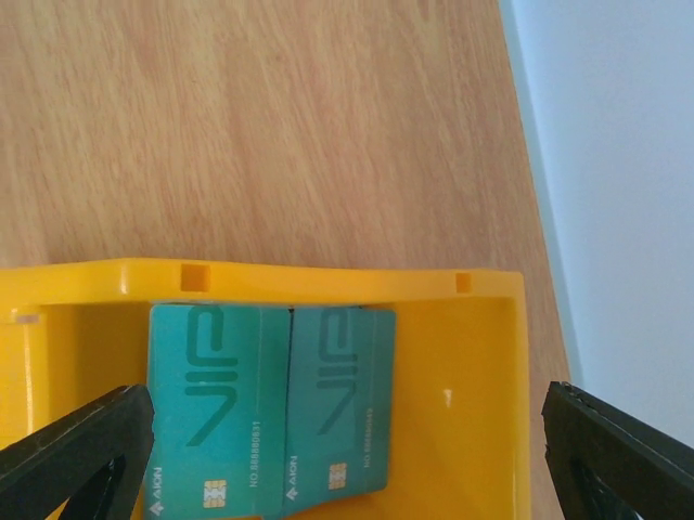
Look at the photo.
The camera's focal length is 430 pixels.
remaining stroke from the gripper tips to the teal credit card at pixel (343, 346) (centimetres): 8.4
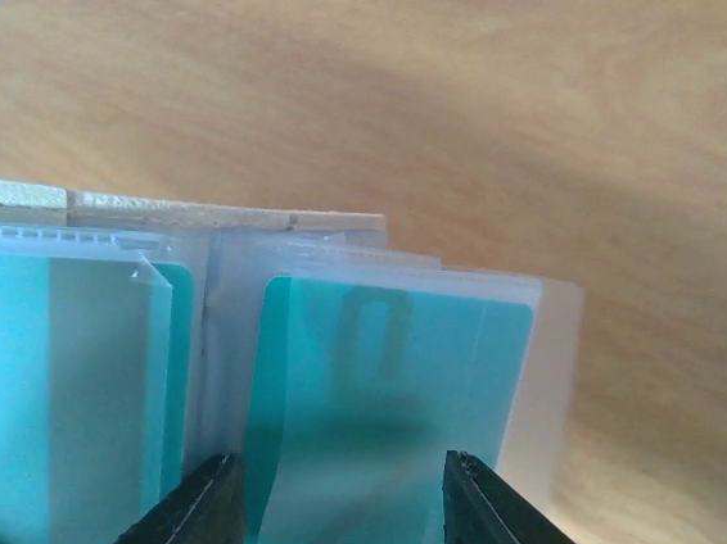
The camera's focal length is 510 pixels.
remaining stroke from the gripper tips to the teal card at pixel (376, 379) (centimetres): 0.9
